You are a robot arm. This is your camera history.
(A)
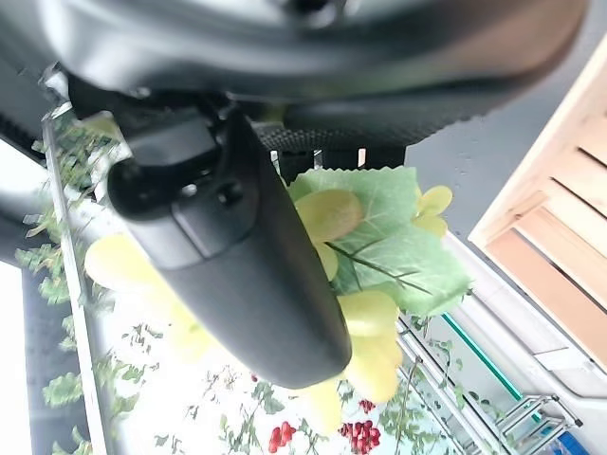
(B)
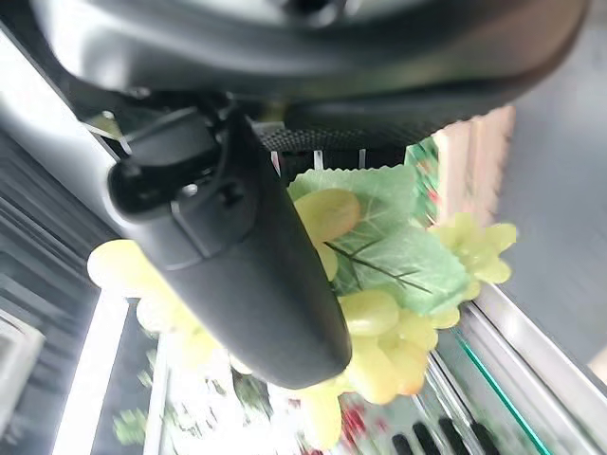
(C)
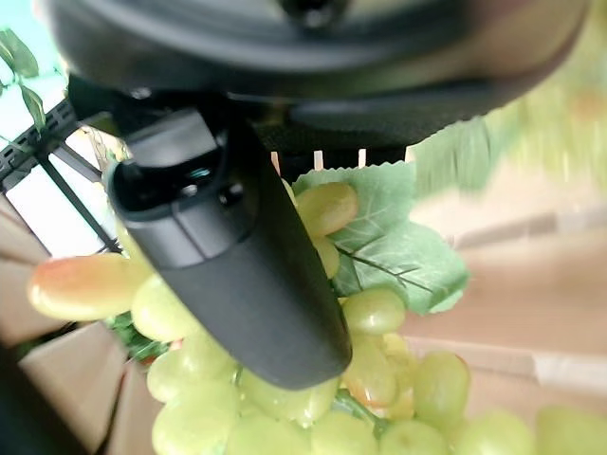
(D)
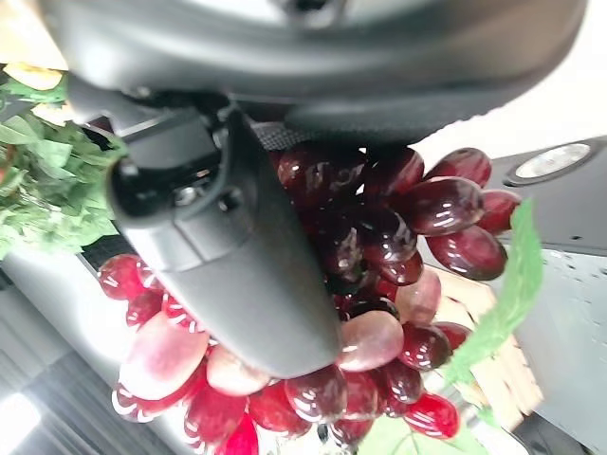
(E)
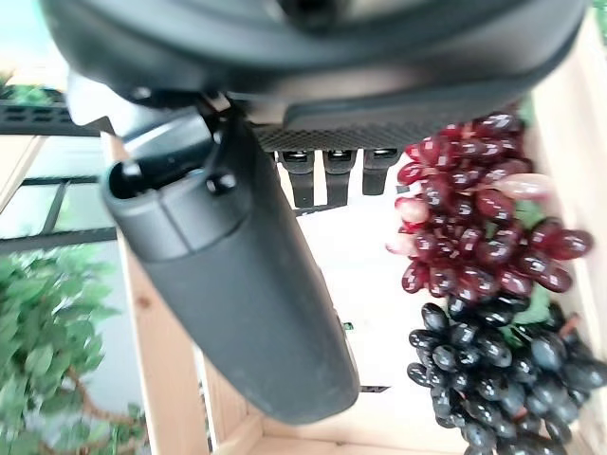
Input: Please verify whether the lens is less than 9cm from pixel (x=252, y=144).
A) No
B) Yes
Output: B
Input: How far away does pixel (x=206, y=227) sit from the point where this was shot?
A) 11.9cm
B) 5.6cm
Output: B
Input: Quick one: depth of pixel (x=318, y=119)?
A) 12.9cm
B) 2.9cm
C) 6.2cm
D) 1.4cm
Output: C
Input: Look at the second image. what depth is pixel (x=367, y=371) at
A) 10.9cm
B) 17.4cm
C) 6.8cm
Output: A
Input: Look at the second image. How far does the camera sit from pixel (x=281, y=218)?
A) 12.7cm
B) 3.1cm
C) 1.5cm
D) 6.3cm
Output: D
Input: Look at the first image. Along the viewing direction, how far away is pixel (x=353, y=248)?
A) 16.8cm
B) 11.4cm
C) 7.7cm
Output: B
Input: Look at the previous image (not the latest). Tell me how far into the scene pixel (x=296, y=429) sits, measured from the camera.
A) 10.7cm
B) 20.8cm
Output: A
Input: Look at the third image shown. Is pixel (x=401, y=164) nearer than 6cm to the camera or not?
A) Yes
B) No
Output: B
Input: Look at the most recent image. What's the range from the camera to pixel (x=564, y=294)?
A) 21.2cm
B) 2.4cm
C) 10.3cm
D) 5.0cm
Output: A
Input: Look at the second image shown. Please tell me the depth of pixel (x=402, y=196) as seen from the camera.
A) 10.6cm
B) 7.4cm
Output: A
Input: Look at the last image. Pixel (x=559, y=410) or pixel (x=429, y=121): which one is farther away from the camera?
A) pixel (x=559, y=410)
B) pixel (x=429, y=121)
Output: A
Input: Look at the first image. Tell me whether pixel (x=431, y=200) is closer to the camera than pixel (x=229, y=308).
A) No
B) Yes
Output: A
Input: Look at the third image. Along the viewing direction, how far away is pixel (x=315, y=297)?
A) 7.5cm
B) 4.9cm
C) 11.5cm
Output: A
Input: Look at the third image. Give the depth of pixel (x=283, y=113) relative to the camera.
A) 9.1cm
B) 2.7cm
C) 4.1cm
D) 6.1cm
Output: D
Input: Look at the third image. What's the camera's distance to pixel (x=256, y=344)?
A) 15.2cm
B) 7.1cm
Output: B
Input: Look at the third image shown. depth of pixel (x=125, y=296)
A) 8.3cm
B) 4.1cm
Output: A
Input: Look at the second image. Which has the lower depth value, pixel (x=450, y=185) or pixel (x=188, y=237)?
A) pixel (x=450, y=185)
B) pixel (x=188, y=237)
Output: B
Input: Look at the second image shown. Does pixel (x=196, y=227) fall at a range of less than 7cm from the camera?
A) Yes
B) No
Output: A
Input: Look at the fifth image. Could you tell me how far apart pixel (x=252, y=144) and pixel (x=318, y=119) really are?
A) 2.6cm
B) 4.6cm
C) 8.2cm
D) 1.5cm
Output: D
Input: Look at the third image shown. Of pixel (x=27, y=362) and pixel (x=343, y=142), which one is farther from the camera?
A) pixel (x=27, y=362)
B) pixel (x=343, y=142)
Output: A
